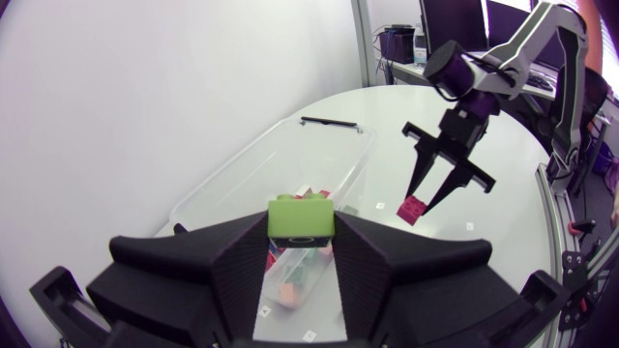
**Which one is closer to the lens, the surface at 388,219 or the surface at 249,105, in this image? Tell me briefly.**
Going with the surface at 388,219.

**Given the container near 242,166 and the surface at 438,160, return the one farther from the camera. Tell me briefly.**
The surface at 438,160 is further.

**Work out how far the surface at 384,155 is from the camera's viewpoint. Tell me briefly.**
The depth is 541 mm.

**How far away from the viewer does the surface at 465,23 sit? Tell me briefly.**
911 mm.

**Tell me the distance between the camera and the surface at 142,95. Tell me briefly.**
Its depth is about 409 mm.

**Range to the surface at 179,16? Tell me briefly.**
The camera is 419 mm from the surface at 179,16.

